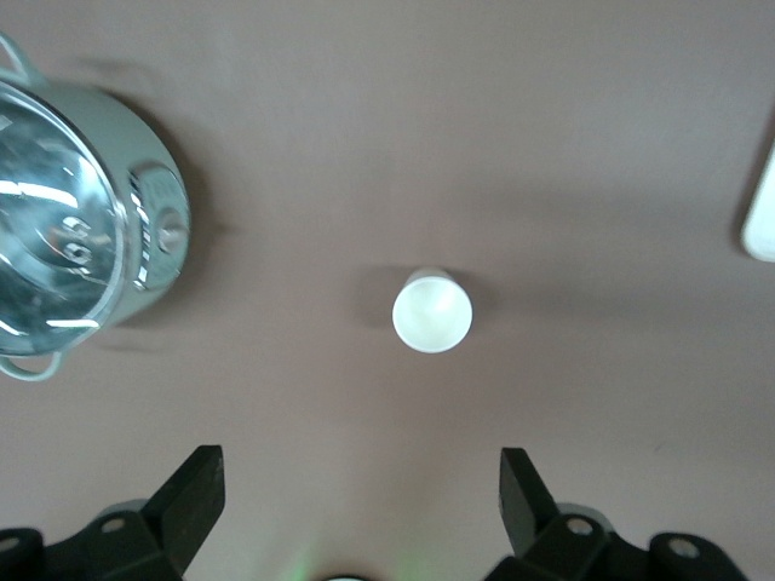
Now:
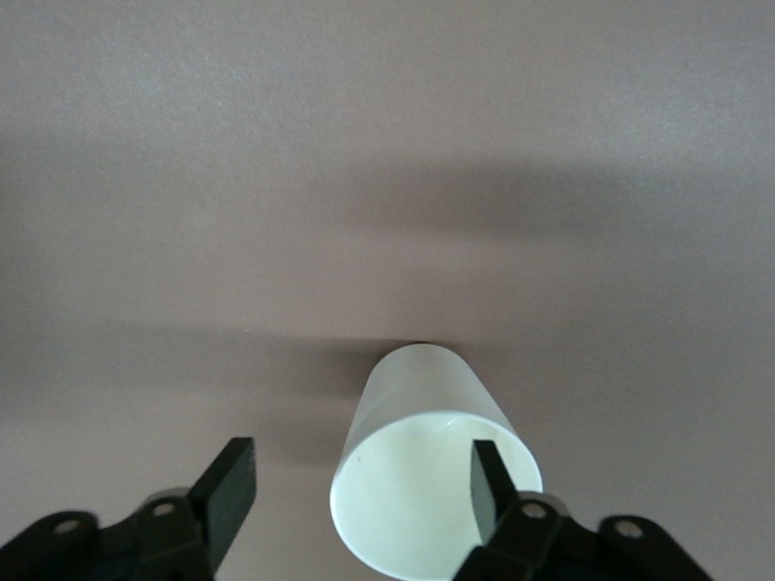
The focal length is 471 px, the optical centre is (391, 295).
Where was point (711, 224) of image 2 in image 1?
[558, 215]
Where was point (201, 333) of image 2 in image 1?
[331, 261]
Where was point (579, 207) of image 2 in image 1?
[498, 207]
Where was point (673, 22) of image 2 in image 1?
[534, 132]
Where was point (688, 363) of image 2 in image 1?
[554, 281]
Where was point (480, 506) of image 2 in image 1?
on the gripper
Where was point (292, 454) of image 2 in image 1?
[368, 321]
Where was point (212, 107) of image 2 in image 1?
[344, 164]
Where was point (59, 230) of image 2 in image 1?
[275, 214]
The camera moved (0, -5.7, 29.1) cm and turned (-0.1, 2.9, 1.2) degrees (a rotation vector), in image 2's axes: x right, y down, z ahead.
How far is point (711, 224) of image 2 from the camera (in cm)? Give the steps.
Match in image 1: (558, 215)
Lens distortion: small
With the camera's turn undone = (558, 215) rotated by (0.1, -2.9, -1.2) degrees = (530, 212)
Shift in x = 530 - 711 = -181 px
Pixels from centre = 530 - 391 = 139 px
Depth = (focal length * move right - pixels from centre * move ahead) / shift = (471 * 0 - 139 * 29.1) / (-181) = (0 - 4044.9) / (-181) = -4044.9 / (-181) = 22.3 cm
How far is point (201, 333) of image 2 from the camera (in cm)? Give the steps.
Match in image 1: (331, 261)
Lens distortion: small
With the camera's turn undone = (331, 261) rotated by (0.1, -2.9, -1.2) degrees = (306, 261)
Shift in x = 306 - 201 = 105 px
Pixels from centre = 306 - 391 = -85 px
Depth = (focal length * move right - pixels from centre * move ahead) / shift = (471 * 0 - (-85) * 29.1) / 105 = (0 - (-2473.5)) / 105 = 2473.5 / 105 = 23.6 cm
